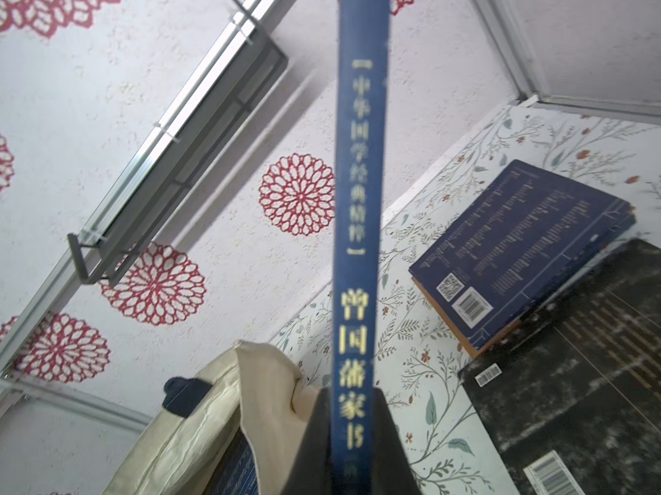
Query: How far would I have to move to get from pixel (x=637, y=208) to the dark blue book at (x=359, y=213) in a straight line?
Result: about 37.0 centimetres
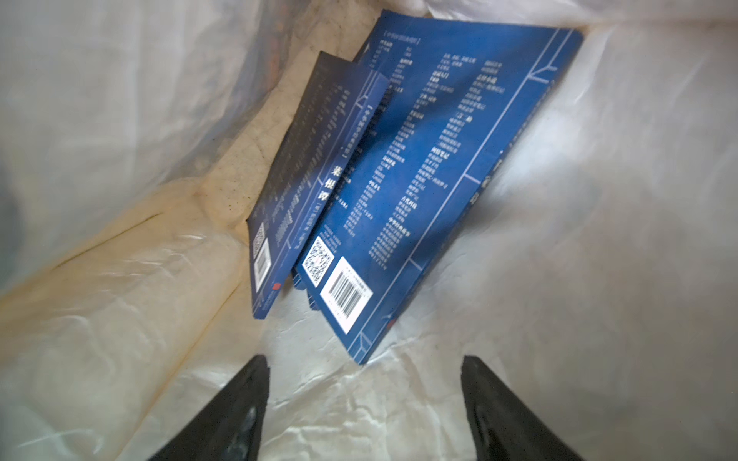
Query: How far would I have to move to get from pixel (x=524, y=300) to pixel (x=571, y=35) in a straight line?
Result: about 12.0 centimetres
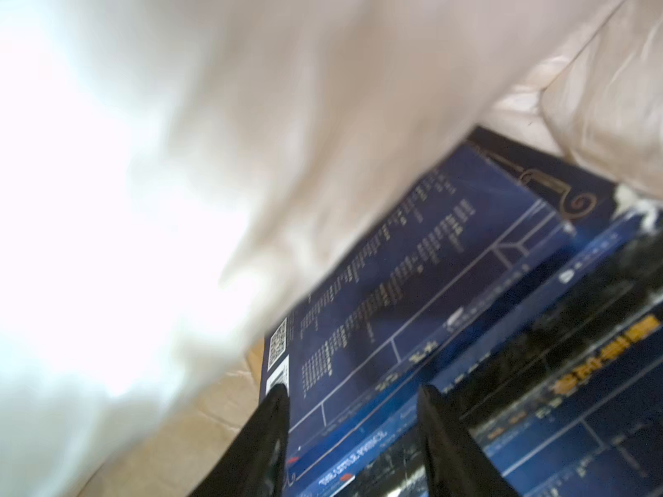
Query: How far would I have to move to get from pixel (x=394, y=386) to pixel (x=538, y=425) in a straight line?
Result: about 6.8 centimetres
